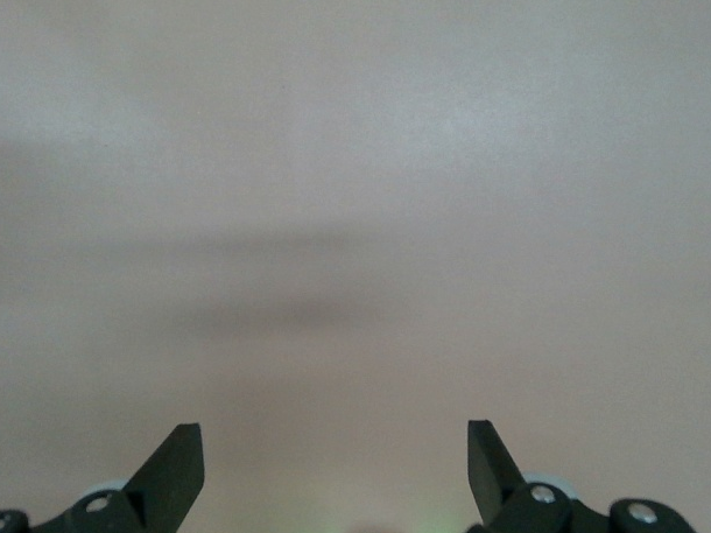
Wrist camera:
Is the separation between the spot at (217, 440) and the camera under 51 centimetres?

no

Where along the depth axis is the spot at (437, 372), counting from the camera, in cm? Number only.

64.2

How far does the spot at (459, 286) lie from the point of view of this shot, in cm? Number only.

61.3

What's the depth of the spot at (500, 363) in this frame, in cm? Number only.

63.3

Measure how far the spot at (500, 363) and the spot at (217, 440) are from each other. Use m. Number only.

0.437

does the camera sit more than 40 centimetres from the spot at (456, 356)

yes

